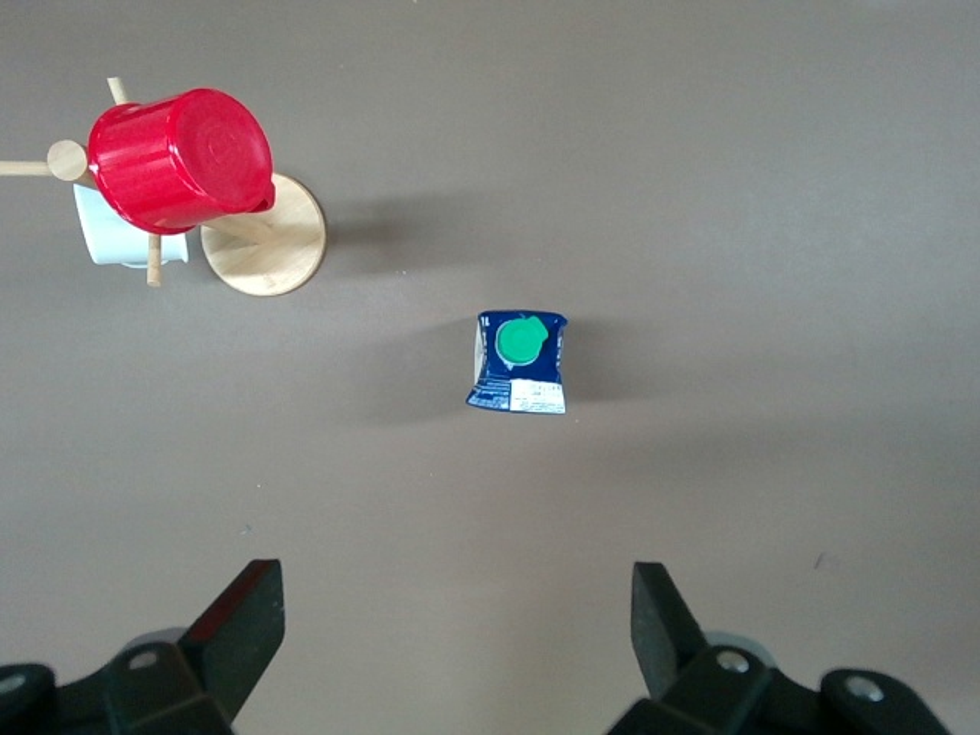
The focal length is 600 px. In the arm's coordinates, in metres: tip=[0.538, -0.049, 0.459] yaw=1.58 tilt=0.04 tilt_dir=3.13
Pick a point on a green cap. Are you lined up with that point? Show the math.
Green cap: pixel (522, 336)
Where the gripper would land: (485, 410)
Offset right in the image ≈ 0.031 m
Offset up in the image ≈ 0.075 m
Image right, in the arm's axes = (cos(yaw), sin(yaw)) = (cos(1.58), sin(1.58)) = (-0.009, 1.000)
Image up, in the arm's axes = (-sin(yaw), cos(yaw)) = (-1.000, -0.009)
Move = offset right · image right + offset up · image up = 0.031 · (-0.009, 1.000) + 0.075 · (-1.000, -0.009) = (-0.075, 0.030) m
Target = tip + move = (0.538, -0.049) + (-0.075, 0.030) = (0.463, -0.019) m
Distance to move = √((-0.075)² + 0.030²) = 0.081 m
Lined up (within 0.02 m)? 0.081 ≥ 0.02, so no
